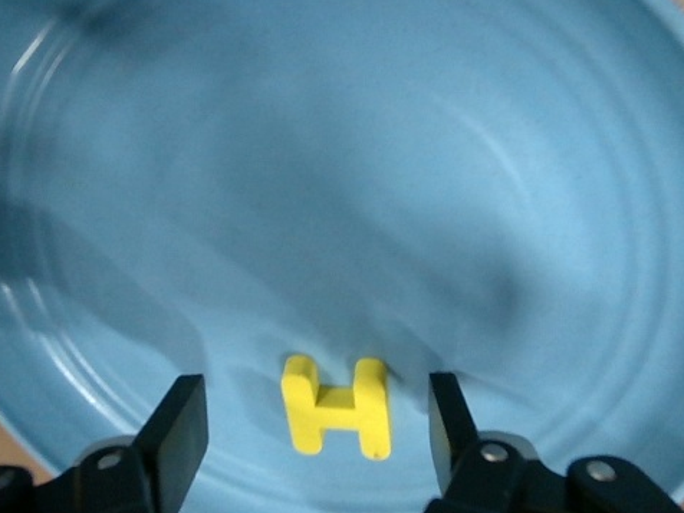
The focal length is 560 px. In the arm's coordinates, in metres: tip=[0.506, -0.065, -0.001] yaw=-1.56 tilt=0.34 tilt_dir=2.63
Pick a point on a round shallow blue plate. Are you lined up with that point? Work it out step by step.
Round shallow blue plate: at (253, 107)
Where the gripper would land: (317, 394)
Offset right in the image ≈ -0.011 m
Offset up in the image ≈ 0.086 m
Image right, in the arm's axes = (cos(yaw), sin(yaw)) = (cos(-1.56), sin(-1.56)) = (0.011, -1.000)
Image up, in the arm's axes = (-sin(yaw), cos(yaw)) = (1.000, 0.011)
Move = offset right · image right + offset up · image up = -0.011 · (0.011, -1.000) + 0.086 · (1.000, 0.011) = (0.086, 0.012) m
Goal = tip + move = (0.506, -0.065) + (0.086, 0.012) = (0.592, -0.053) m
Distance to move = √(0.086² + 0.012²) = 0.087 m
Lined up (within 0.02 m)? 0.087 ≥ 0.02, so no
